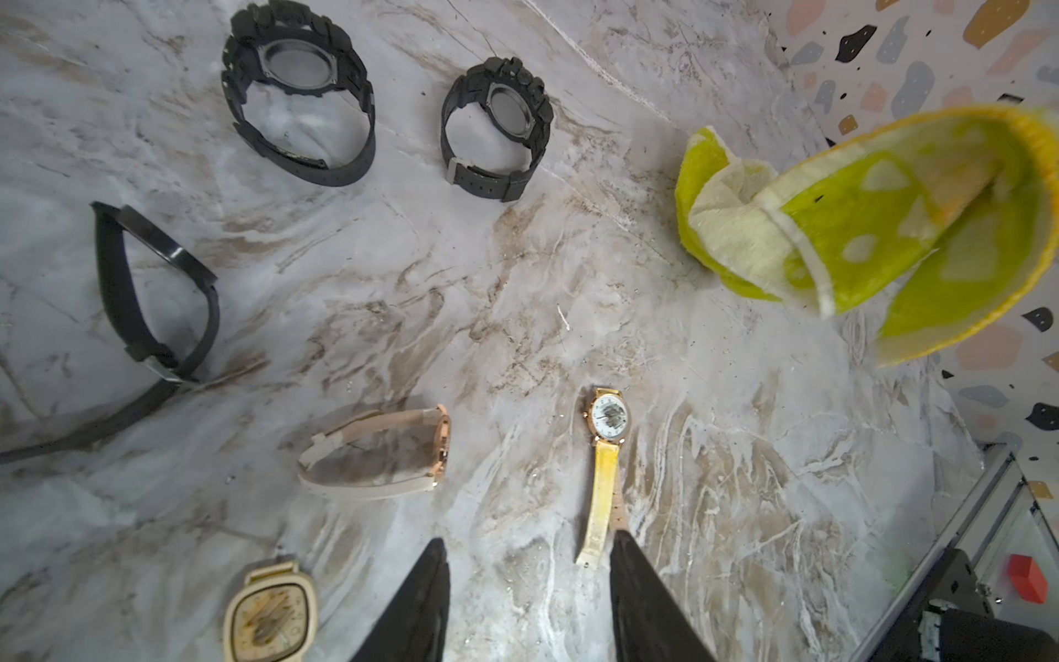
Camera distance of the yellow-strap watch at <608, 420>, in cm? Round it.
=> 25
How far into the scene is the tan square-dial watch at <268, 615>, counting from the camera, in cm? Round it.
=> 16
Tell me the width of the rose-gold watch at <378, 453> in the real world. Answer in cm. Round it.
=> 4
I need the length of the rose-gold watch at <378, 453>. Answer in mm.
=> 70
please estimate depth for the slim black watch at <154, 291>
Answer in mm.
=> 177
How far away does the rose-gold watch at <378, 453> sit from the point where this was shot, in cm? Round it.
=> 20
